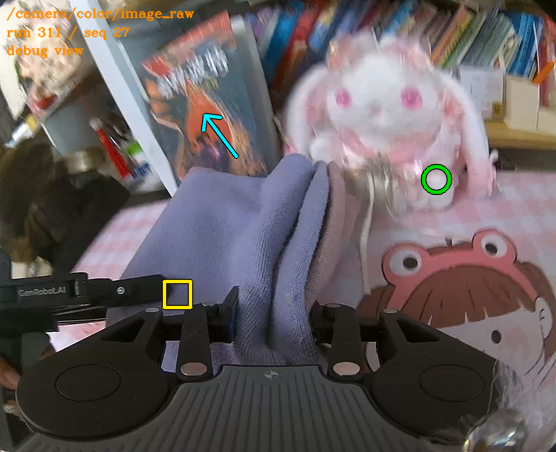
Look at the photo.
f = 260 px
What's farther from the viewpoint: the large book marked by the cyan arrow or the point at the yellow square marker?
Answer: The large book marked by the cyan arrow
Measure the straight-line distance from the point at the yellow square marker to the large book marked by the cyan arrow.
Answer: 204 mm
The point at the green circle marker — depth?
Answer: 197 mm
